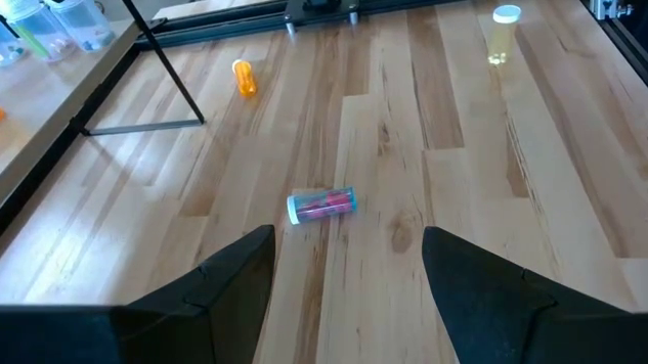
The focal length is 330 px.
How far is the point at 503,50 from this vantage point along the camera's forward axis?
15.73 inches

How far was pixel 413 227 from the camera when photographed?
0.297 m

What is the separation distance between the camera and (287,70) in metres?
0.498

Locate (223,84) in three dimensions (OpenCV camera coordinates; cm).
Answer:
(-15.4, -15.0, 51.0)

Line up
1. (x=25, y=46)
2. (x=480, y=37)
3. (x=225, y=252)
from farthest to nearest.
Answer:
(x=480, y=37) → (x=25, y=46) → (x=225, y=252)

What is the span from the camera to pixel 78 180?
44.1cm

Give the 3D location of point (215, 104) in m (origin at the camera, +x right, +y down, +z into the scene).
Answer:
(-0.157, -0.112, 0.481)

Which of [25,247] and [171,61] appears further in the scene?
[171,61]

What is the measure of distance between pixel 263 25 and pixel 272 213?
1.302 ft

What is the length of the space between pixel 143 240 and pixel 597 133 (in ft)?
1.544

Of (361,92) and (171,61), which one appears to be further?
(171,61)

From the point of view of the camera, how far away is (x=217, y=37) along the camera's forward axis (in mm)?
609

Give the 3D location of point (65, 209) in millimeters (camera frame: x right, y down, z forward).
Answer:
(-325, 34, 412)

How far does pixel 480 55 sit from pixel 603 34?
14.2 cm

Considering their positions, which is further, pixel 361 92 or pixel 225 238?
pixel 361 92

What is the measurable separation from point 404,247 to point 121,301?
27.1 cm

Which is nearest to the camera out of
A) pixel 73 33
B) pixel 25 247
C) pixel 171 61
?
pixel 73 33

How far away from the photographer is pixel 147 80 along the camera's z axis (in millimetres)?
571

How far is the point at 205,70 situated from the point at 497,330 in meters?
0.576

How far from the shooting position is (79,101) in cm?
28.2

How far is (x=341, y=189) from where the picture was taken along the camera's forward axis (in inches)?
12.45

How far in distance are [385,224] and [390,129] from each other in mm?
124

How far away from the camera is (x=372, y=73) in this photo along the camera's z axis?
1.475 feet
